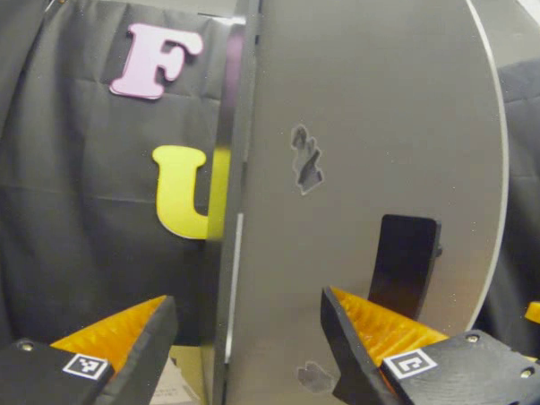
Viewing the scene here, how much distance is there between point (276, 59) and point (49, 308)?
0.944 meters

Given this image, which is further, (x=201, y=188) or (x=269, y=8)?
(x=201, y=188)

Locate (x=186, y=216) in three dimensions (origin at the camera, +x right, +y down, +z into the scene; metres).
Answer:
(-0.263, 0.055, 0.886)

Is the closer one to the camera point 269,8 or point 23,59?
point 269,8

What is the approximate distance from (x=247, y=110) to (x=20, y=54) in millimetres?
904

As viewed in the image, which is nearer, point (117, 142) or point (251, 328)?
point (251, 328)

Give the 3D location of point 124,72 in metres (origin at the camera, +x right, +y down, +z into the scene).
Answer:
(-0.514, -0.514, 0.821)

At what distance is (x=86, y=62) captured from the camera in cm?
74.4

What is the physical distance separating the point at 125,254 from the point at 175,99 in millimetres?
623

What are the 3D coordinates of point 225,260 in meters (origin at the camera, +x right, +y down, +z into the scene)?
(-0.052, 0.080, 0.337)

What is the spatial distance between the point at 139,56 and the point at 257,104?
2.747 ft

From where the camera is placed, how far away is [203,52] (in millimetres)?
962

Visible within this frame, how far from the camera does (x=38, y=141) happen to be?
0.643 meters

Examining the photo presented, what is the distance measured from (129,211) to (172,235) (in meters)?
0.161

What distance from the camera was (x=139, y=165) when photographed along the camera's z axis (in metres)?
0.835

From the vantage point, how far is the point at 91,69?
757mm

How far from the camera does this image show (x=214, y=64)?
3.203 ft

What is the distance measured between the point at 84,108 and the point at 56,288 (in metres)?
0.663

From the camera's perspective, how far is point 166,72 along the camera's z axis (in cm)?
88.8

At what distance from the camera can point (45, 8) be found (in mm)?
589

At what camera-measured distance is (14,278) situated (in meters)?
0.564
